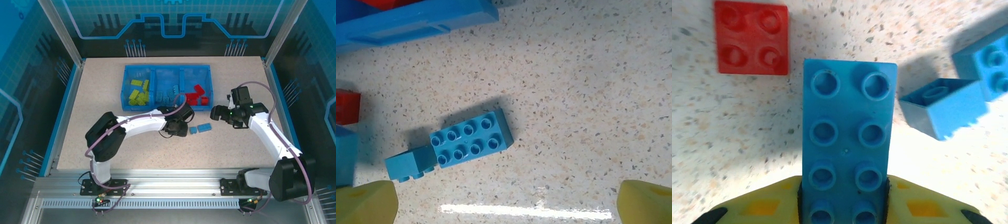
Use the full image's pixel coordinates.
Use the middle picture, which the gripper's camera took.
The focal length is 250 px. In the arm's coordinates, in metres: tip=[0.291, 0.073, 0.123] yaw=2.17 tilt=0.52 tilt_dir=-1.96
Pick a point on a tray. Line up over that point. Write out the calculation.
Tray: pixel (412, 20)
Spot straight below the gripper: (548, 137)
Offset right in the picture ≈ -0.084 m
Offset up in the picture ≈ 0.088 m
Picture right, in the arm's axes = (cos(yaw), sin(yaw)) = (cos(2.17), sin(2.17)) = (-0.564, 0.826)
Picture up, in the arm's axes = (-sin(yaw), cos(yaw)) = (-0.826, -0.564)
Move = offset right · picture right + offset up · picture up = -0.084 · (-0.564, 0.826) + 0.088 · (-0.826, -0.564) = (-0.025, -0.119) m
Goal = tip + move = (0.291, 0.073) + (-0.025, -0.119) = (0.266, -0.046) m
Length of the move = √((-0.025)² + (-0.119)²) = 0.122 m
Lined up already (within 0.02 m)? 0.122 ≥ 0.02, so no
